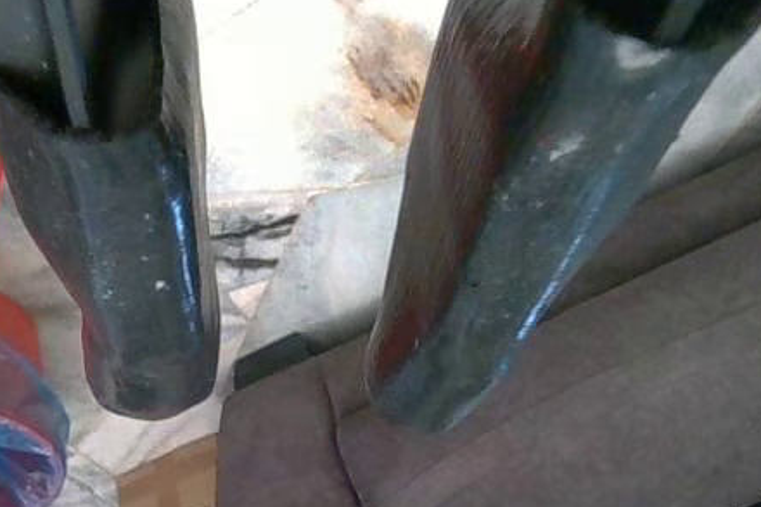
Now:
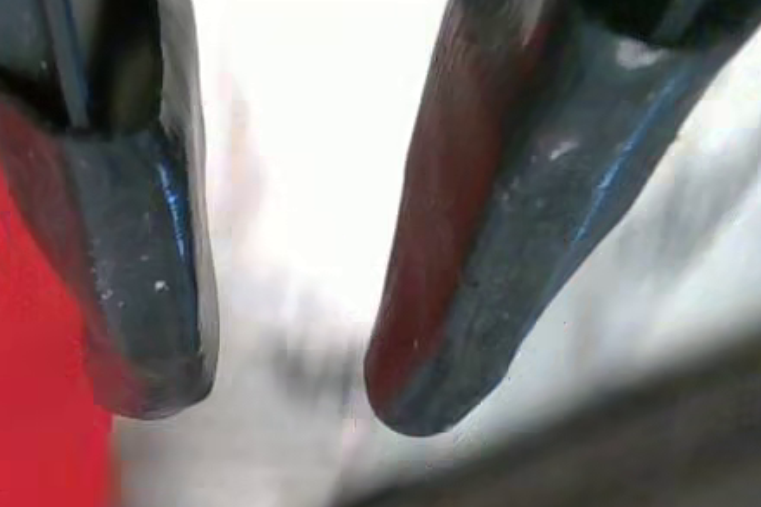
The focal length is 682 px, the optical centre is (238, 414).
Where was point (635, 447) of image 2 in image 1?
hidden
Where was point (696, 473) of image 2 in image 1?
hidden
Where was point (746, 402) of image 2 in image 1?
hidden
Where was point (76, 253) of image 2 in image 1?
on the gripper
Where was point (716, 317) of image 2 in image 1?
hidden
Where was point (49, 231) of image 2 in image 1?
on the gripper
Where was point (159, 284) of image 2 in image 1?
on the gripper
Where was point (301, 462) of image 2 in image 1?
hidden
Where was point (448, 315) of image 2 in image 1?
on the gripper
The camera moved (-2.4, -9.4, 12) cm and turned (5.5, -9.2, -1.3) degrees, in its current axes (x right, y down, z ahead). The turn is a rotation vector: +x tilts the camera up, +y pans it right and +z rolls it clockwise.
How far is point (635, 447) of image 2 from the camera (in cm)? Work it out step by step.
Same point in image 1: hidden, so can't triangulate
Depth by eye ~ 81.0 cm
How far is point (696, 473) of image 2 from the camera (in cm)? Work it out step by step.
Same point in image 1: hidden, so can't triangulate
Depth by eye ~ 77.1 cm
